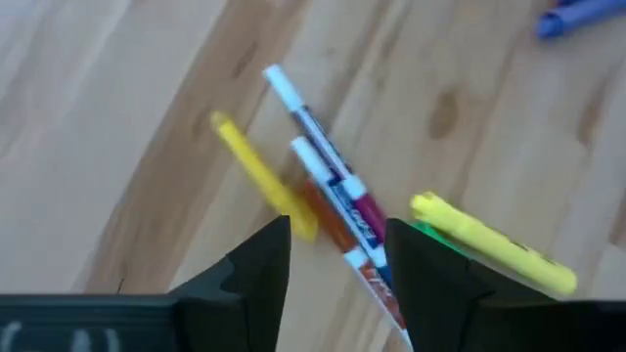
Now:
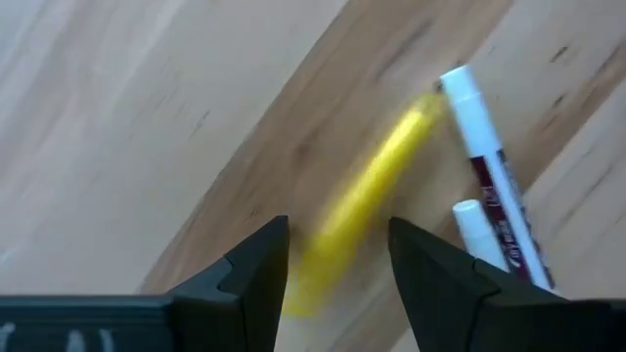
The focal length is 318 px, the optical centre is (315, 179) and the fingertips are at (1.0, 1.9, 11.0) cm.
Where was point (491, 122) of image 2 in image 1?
[295, 90]
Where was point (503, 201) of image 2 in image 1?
[315, 136]
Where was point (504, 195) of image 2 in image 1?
[317, 135]
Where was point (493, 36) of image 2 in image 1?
[289, 47]
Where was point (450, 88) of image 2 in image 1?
[270, 76]
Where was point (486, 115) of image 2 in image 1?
[292, 87]
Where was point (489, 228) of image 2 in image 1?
[315, 154]
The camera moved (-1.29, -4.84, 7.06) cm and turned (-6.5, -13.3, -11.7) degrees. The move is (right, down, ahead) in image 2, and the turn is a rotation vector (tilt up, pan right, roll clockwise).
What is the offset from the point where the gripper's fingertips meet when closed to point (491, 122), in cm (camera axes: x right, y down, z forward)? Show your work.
Match in image 1: (295, 90)
Lens distortion: small
With the camera's turn undone = (295, 90) rotated by (6.5, 13.3, 11.7) degrees = (393, 53)
Disparity in x = 393 - 491 = -98 px
Pixels from centre = 393 - 315 = 78 px
Depth = (focal length * move right - pixels from centre * move ahead) / disparity = (318 * (-1.29) - 78 * 7.06) / (-98) = (-410.22 - 550.68) / (-98) = -960.9 / (-98) = 9.8 cm
Right of the camera = (x - centre x) * depth / focal length = (491 - 315) * 9.8 / 318 = 5.4 cm
Down from the camera = (y - centre y) * depth / focal length = (122 - 179) * 9.8 / 318 = -1.8 cm
Offset = (right, down, depth) - fingertips = (5.4, -1.8, 9.8) - (1.0, 1.9, 11.0) = (4.4, -3.7, -1.2) cm
Between the fingers? no
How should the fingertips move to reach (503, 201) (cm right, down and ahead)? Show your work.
Match in image 1: (315, 136)
Lens distortion: small
With the camera's turn undone = (315, 136) rotated by (6.5, 13.3, 11.7) degrees = (404, 105)
Disparity in x = 404 - 503 = -99 px
Pixels from centre = 404 - 315 = 89 px
Depth = (focal length * move right - pixels from centre * move ahead) / disparity = (318 * (-1.29) - 89 * 7.06) / (-99) = (-410.22 - 628.34) / (-99) = -1038.56 / (-99) = 10.5 cm
Right of the camera = (x - centre x) * depth / focal length = (503 - 315) * 10.5 / 318 = 6.2 cm
Down from the camera = (y - centre y) * depth / focal length = (201 - 179) * 10.5 / 318 = 0.7 cm
Offset = (right, down, depth) - fingertips = (6.2, 0.7, 10.5) - (1.0, 1.9, 11.0) = (5.2, -1.2, -0.5) cm
Between the fingers? no
